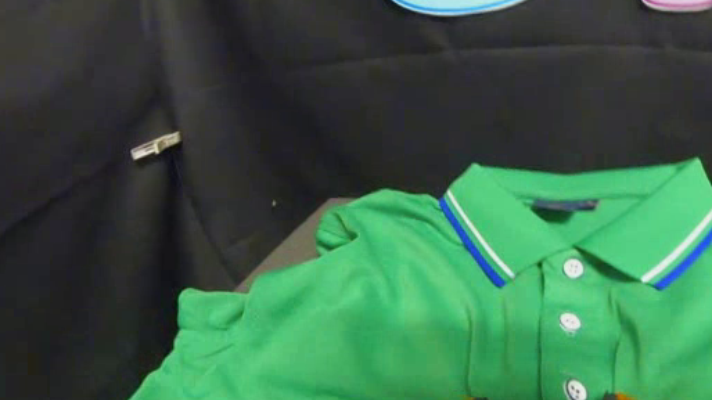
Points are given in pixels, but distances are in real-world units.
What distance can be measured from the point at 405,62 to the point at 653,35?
1.378 ft

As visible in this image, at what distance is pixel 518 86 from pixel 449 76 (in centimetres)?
12.1

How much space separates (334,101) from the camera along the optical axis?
86.2 cm

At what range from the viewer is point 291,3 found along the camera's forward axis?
79.7 centimetres

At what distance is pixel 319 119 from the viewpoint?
0.90 meters

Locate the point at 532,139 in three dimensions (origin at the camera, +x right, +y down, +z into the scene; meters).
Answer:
(0.297, -0.123, 0.714)

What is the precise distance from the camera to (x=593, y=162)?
2.238ft

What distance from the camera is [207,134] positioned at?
1.05 m

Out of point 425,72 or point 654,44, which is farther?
point 425,72

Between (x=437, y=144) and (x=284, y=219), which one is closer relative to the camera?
(x=437, y=144)

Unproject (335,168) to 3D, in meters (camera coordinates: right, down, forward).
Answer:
(-0.045, -0.075, 0.946)

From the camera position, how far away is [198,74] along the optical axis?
0.97 metres

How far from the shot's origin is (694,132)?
1.858ft

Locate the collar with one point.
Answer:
[582,220]

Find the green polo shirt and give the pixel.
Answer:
[428,348]

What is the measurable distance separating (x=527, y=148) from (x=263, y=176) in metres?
0.62

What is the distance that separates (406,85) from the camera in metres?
0.78

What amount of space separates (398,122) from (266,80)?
0.32 m

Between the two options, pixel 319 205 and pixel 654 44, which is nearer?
pixel 654 44
